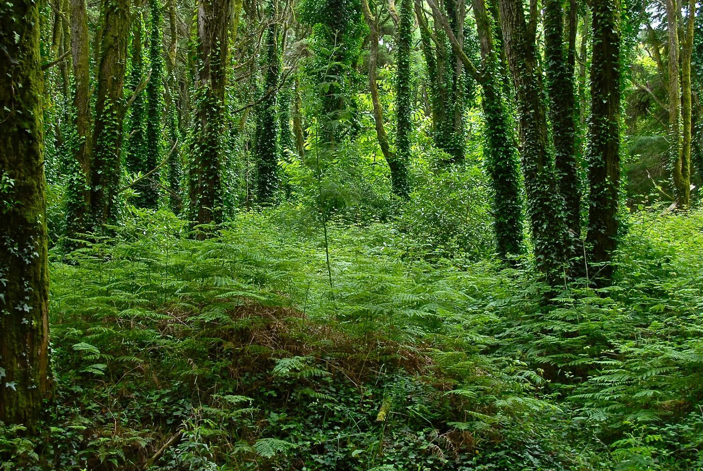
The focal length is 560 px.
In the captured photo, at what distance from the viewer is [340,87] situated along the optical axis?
20.0 m

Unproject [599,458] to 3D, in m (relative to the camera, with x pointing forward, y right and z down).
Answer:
(5.41, 2.33, 2.10)

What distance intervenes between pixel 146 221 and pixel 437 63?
1489 centimetres

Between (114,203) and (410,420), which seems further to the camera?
(114,203)

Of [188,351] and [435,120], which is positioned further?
[435,120]

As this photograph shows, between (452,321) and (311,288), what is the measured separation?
6.09ft

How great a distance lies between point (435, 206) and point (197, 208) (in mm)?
7407

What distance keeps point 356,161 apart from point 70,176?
881 centimetres

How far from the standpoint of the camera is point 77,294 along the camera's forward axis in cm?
647

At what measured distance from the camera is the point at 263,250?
7600mm

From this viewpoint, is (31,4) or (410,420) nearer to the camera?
(31,4)

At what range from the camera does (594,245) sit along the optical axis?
9.99m

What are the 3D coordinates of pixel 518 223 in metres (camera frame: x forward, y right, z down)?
(12.13, 3.57, -0.27)

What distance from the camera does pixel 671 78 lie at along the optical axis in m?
20.0

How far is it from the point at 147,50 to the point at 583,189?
52.9 feet

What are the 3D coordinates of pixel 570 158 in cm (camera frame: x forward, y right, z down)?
(1052, 407, -144)

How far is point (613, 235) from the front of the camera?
9946mm

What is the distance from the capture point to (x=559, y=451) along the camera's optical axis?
18.4ft

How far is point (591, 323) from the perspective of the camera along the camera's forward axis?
7.19 m

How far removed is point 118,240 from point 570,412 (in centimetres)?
706

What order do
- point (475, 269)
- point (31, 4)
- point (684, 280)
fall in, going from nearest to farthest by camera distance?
point (31, 4) → point (684, 280) → point (475, 269)

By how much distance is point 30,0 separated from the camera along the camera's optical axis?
16.1ft

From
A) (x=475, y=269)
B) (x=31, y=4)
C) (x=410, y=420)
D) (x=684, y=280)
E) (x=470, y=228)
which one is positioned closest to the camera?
(x=31, y=4)
